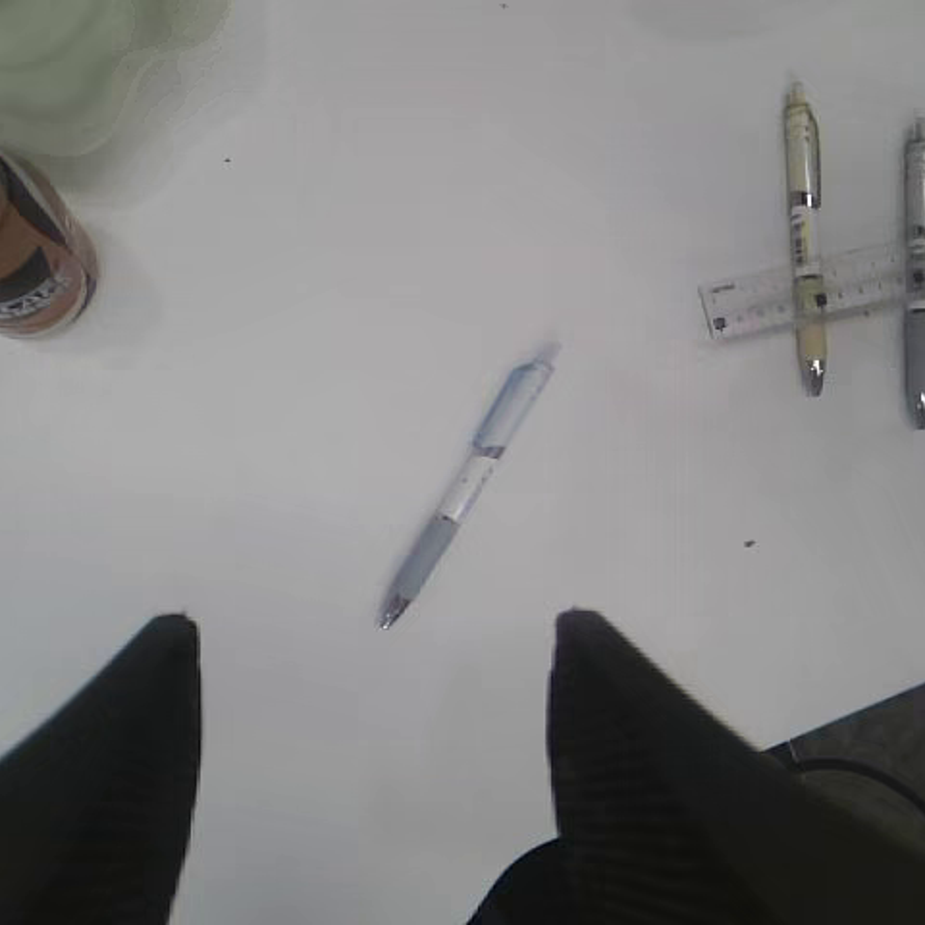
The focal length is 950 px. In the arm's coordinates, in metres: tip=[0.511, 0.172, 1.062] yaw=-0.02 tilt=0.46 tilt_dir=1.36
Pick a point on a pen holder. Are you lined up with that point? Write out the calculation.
Pen holder: at (43, 72)
Going straight down, the gripper lands at: (305, 562)
Gap right in the image ≈ -0.118 m
Gap up in the image ≈ 0.216 m
Image right, in the arm's axes = (cos(yaw), sin(yaw)) = (cos(-0.02), sin(-0.02)) = (1.000, -0.020)
Image up, in the arm's axes = (-sin(yaw), cos(yaw)) = (0.020, 1.000)
Move = gap right × image right + gap up × image up = -0.118 × (1.000, -0.020) + 0.216 × (0.020, 1.000) = (-0.114, 0.218) m
Goal = tip + move = (0.511, 0.172) + (-0.114, 0.218) = (0.397, 0.390) m
Length of the move = √((-0.114)² + 0.218²) = 0.246 m
Lined up (within 0.02 m)? 0.246 ≥ 0.02, so no
